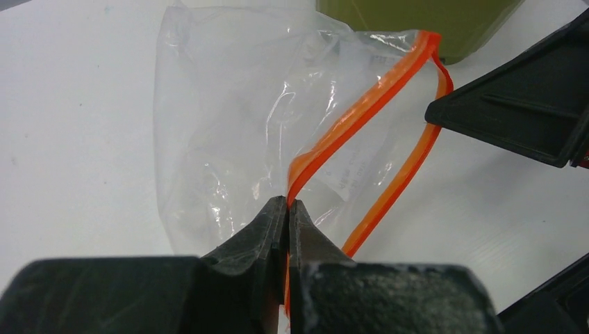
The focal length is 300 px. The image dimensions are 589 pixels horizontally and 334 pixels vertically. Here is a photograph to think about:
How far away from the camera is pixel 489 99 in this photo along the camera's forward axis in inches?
6.88

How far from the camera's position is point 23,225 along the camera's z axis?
35.1 centimetres

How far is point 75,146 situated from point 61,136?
0.026 meters

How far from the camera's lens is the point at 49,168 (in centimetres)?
37.6

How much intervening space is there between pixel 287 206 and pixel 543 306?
34.9 cm

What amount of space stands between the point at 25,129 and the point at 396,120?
493 mm

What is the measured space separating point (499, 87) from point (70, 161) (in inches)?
18.03

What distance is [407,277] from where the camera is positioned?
0.107ft

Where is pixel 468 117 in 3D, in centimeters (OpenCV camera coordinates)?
(10.4, -3.2, 18.3)

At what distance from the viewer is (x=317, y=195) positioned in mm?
358

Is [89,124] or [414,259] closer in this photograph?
[414,259]

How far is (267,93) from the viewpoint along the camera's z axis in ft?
1.281

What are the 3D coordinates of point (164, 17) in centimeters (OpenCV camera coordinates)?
(-20.5, -23.3, 45.6)

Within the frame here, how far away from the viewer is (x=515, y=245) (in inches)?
13.50

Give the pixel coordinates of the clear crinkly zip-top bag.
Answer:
[222,125]

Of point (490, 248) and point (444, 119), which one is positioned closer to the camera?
point (444, 119)

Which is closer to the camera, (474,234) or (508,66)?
(508,66)

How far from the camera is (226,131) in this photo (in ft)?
1.266
